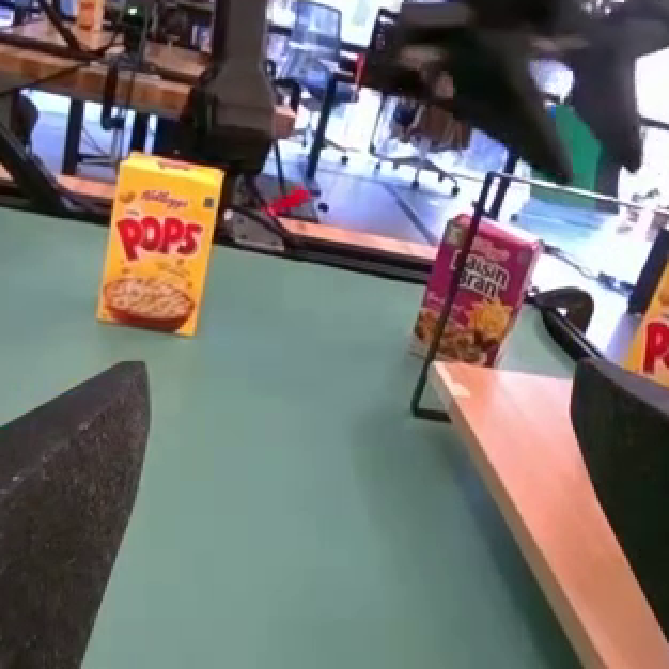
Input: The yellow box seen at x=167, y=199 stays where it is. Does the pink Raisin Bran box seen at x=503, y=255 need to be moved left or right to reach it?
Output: Left
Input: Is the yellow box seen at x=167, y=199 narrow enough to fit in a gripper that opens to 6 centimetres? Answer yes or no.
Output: No
